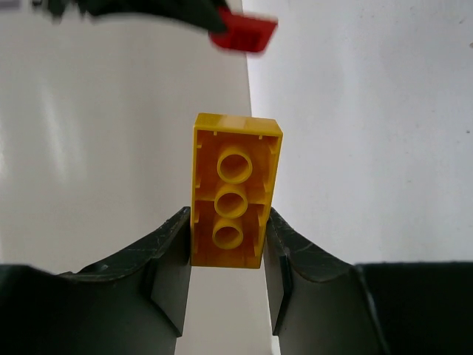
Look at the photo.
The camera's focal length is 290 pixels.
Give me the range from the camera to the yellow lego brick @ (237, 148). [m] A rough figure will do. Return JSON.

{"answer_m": 0.11}

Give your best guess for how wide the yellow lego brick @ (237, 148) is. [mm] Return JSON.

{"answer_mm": 32}

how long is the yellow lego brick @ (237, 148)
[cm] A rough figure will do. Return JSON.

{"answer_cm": 6}

